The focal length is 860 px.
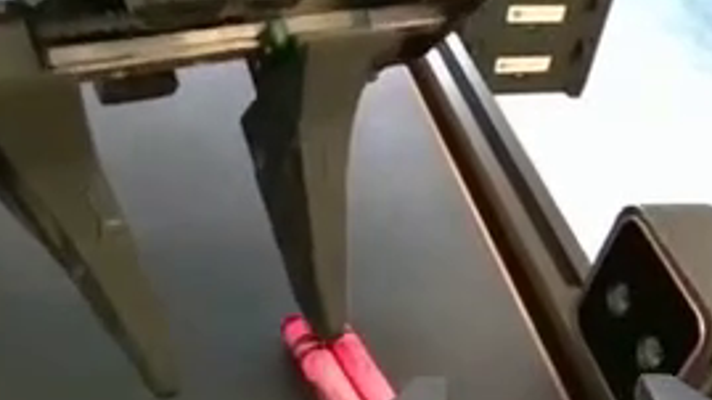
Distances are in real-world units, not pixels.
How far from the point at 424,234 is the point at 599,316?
0.248 ft

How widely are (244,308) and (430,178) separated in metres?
0.089

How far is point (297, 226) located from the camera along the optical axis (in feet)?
0.711

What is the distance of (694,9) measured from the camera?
7.535ft

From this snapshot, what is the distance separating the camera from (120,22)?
0.194 metres

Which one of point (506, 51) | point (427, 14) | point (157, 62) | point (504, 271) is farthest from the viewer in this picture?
point (506, 51)

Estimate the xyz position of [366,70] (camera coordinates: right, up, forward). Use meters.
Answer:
(0.003, 0.032, 0.219)

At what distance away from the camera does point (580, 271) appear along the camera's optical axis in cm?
26.5

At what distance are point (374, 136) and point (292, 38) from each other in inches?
4.51

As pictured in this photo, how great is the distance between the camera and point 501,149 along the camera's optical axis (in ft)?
1.031

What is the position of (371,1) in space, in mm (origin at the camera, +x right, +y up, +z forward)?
(5, 50, 221)

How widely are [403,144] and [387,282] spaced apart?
73 millimetres

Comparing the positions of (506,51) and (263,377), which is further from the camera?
(506,51)

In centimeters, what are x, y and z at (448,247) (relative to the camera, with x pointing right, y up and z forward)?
(3.1, -1.6, 27.6)

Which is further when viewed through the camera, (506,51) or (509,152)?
(506,51)

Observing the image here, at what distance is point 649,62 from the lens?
2049 mm

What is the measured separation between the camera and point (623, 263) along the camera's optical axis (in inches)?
8.33

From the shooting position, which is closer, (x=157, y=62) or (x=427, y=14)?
(x=157, y=62)

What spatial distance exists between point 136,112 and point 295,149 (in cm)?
12.5

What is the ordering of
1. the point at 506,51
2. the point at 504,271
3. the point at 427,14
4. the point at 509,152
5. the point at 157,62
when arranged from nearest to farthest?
1. the point at 157,62
2. the point at 427,14
3. the point at 504,271
4. the point at 509,152
5. the point at 506,51

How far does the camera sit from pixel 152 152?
0.985ft

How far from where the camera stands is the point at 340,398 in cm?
21.5

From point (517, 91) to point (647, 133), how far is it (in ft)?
4.060
